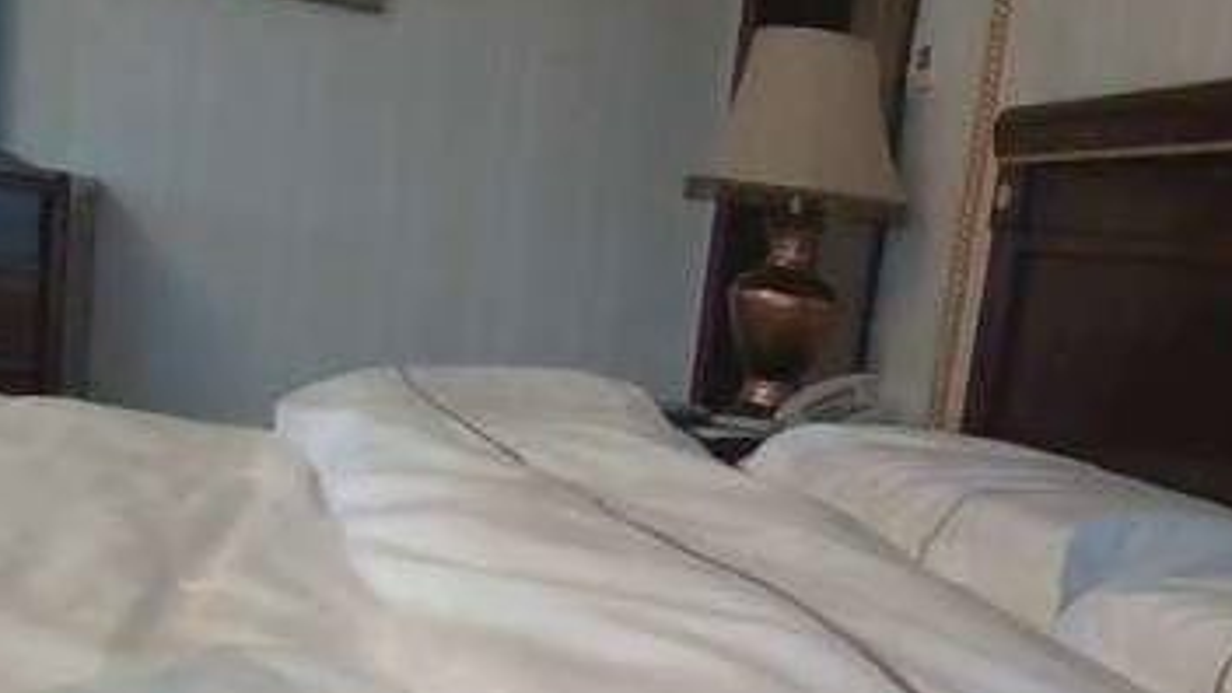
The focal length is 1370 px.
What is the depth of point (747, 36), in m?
3.691
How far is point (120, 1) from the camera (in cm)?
325.7
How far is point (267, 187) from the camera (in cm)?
345.4
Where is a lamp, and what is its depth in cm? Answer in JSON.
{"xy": [803, 152], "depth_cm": 245.1}
